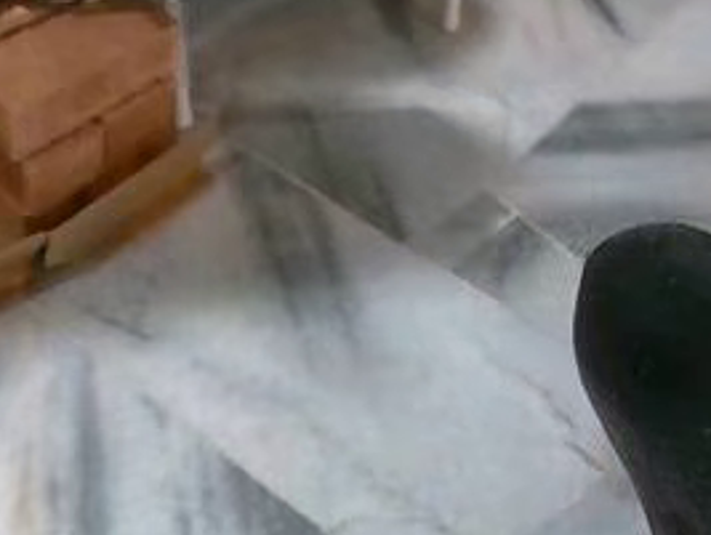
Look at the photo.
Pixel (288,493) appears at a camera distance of 88.9 cm.
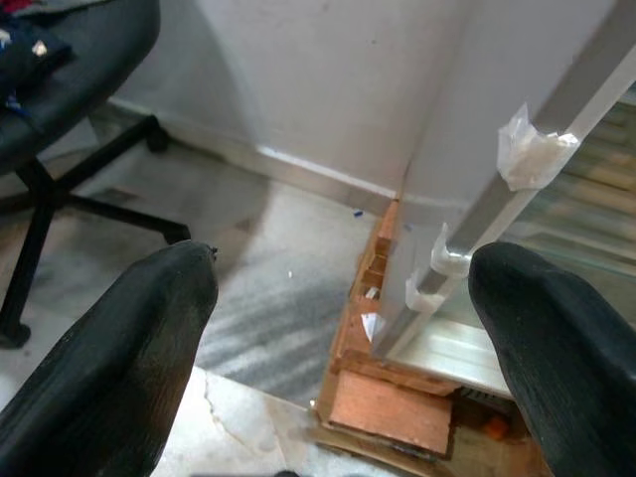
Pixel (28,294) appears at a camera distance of 78.2 cm.
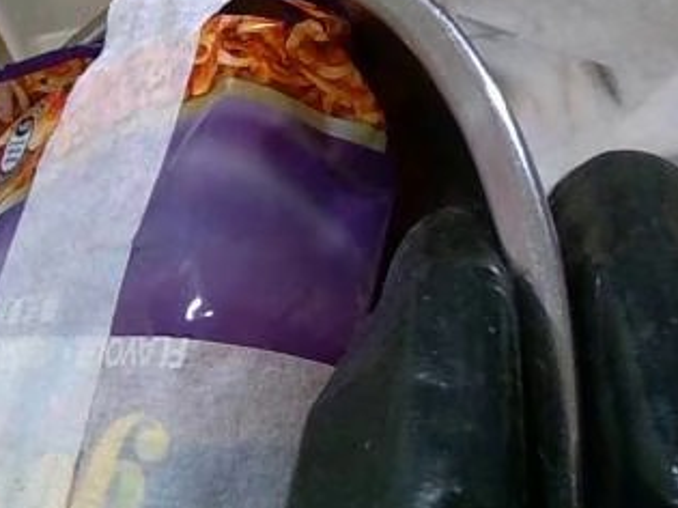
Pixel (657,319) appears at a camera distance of 6.5 cm.
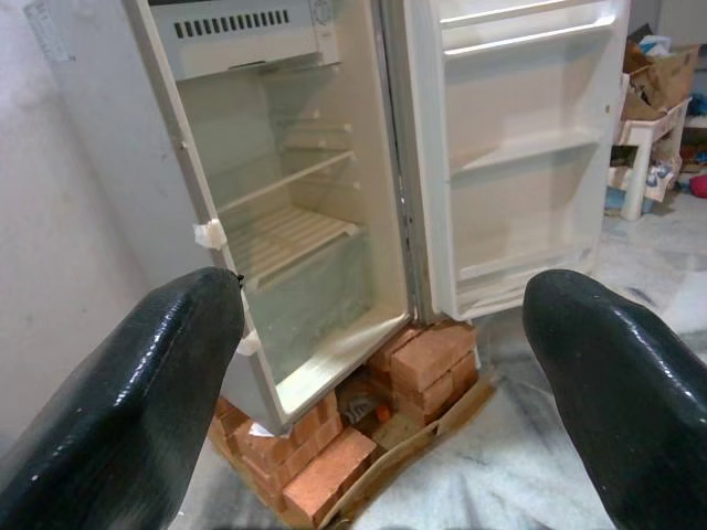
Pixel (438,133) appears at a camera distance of 76.8 cm.
